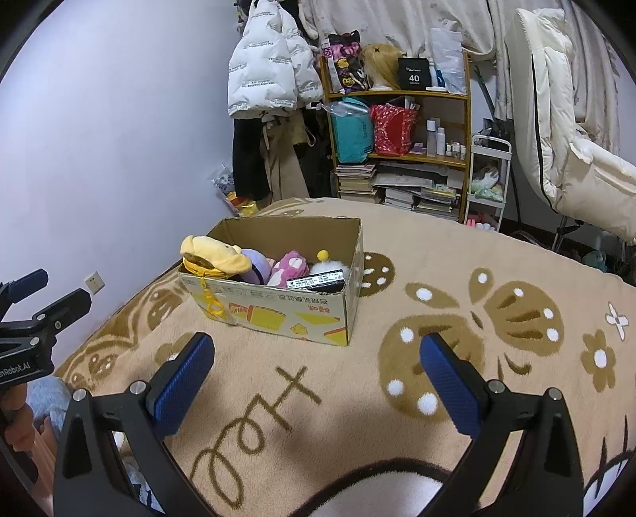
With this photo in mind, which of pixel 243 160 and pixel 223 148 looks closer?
pixel 243 160

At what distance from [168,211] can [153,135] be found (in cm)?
42.0

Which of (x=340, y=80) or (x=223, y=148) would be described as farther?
(x=223, y=148)

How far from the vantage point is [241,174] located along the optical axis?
1.17m

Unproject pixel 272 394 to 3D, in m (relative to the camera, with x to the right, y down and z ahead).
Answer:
(-0.056, 0.163, 0.272)

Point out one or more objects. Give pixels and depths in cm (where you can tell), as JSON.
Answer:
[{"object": "purple plush", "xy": [257, 265]}, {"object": "yellow plush", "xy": [210, 252], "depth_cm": 30.7}, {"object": "cardboard box", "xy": [279, 306], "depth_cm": 28.9}, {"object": "black flat box", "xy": [317, 281], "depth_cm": 27.4}, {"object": "pink plush", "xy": [289, 267], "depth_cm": 37.4}]

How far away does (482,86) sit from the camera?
0.79 m

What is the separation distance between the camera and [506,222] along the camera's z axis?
113.0 centimetres

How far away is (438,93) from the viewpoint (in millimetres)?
776

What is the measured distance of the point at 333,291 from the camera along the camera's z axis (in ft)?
0.91

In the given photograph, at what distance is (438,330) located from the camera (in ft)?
1.01

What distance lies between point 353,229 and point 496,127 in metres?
0.95

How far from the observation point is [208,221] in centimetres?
134.3

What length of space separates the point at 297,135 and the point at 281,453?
1.31 m

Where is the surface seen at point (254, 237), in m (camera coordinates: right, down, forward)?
(-0.111, -0.047, 0.423)

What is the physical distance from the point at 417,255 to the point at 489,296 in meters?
0.16

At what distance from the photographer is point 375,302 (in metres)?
0.37
